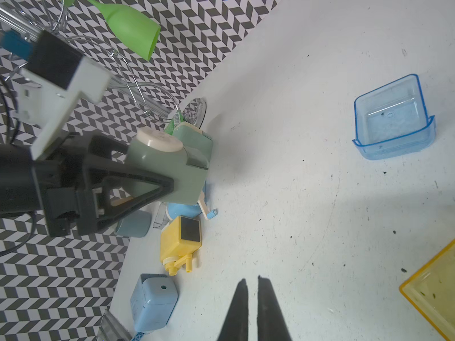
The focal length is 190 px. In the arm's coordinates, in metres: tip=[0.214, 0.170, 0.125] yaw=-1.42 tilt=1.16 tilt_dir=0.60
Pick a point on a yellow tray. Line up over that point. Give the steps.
Yellow tray: at (453, 290)
Where the gripper would land: (337, 286)
Gap right in the picture ≈ 0.072 m
Gap up in the picture ≈ -0.002 m
Picture right, in the arm's axes = (cos(yaw), sin(yaw)) = (cos(-1.42), sin(-1.42)) = (0.150, -0.989)
Picture up, in the arm's axes = (-sin(yaw), cos(yaw)) = (0.989, 0.150)
Move = gap right · picture right + gap up · picture up = 0.072 · (0.150, -0.989) + (-0.002) · (0.989, 0.150) = (0.009, -0.072) m
Target = tip + move = (0.214, 0.170) + (0.009, -0.072) = (0.223, 0.098) m
Length of the move = √(0.009² + (-0.072)²) = 0.073 m
Lined up to begin with (within 0.02 m)? 0.073 ≥ 0.02, so no
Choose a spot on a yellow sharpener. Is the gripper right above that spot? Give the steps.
Yellow sharpener: at (181, 233)
Where the gripper would land: (337, 286)
Gap right in the picture ≈ -0.219 m
Gap up in the picture ≈ 0.072 m
Picture right, in the arm's axes = (cos(yaw), sin(yaw)) = (cos(-1.42), sin(-1.42)) = (0.150, -0.989)
Picture up, in the arm's axes = (-sin(yaw), cos(yaw)) = (0.989, 0.150)
Move = gap right · picture right + gap up · picture up = -0.219 · (0.150, -0.989) + 0.072 · (0.989, 0.150) = (0.038, 0.227) m
Target = tip + move = (0.214, 0.170) + (0.038, 0.227) = (0.252, 0.397) m
Length of the move = √(0.038² + 0.227²) = 0.230 m
Lined up (within 0.02 m)? 0.230 ≥ 0.02, so no
